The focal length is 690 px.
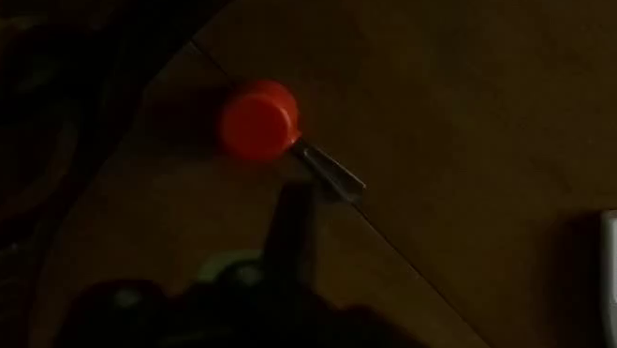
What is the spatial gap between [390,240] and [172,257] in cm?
17.5

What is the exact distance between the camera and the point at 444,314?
55.5 cm

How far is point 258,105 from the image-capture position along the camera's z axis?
1.536ft

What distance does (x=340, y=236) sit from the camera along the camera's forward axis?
540 millimetres

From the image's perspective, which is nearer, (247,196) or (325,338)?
(325,338)

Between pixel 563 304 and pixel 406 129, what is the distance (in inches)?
7.57

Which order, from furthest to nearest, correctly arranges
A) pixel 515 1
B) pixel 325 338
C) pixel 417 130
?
1. pixel 417 130
2. pixel 515 1
3. pixel 325 338

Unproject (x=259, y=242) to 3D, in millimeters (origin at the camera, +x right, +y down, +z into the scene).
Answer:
(-37, 53, 549)

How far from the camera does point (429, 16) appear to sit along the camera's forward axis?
469mm

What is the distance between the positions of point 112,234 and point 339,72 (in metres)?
0.225

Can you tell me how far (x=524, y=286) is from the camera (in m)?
0.537

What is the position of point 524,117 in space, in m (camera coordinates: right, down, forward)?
(0.158, -0.041, 0.487)

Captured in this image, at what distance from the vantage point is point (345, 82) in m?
0.494

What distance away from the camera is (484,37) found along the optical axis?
0.470 m

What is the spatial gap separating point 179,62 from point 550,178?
0.939 ft

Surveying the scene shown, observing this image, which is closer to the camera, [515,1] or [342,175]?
[515,1]

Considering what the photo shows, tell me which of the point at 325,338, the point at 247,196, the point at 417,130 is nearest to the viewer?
the point at 325,338

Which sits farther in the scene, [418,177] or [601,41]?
[418,177]

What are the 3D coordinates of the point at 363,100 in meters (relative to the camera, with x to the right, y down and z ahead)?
(0.041, -0.053, 0.497)

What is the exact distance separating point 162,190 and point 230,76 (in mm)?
108

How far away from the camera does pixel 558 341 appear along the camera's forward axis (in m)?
0.551

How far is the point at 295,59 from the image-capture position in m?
0.492

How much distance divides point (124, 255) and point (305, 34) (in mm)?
234
